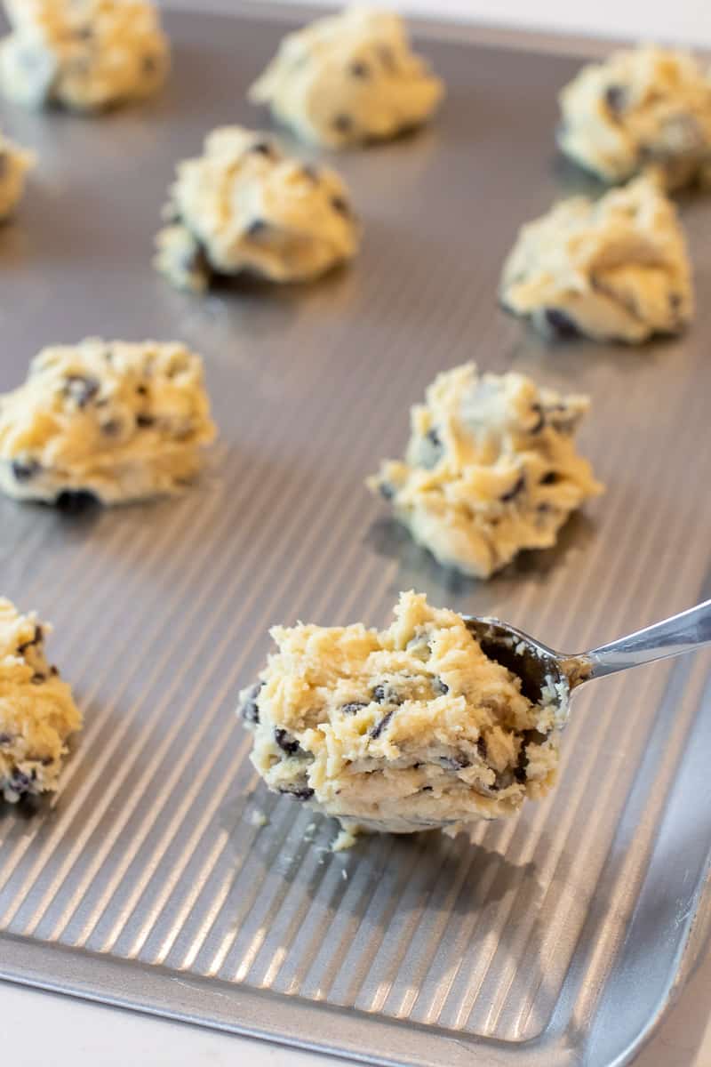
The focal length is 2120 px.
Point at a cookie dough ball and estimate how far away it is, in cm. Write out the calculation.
Location: (397, 724)
Opposite edges: (241, 698), (555, 749)
Apparent span = sqrt((555 - 241)**2 + (749 - 698)**2) = 318 px
Real span ~ 5.2 cm
Depth = focal length * real span / apparent span = 2120 * 5.2 / 318 = 34.7 cm
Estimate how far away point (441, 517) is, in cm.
41.0
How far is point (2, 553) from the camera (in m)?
0.414
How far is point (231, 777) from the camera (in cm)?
37.2
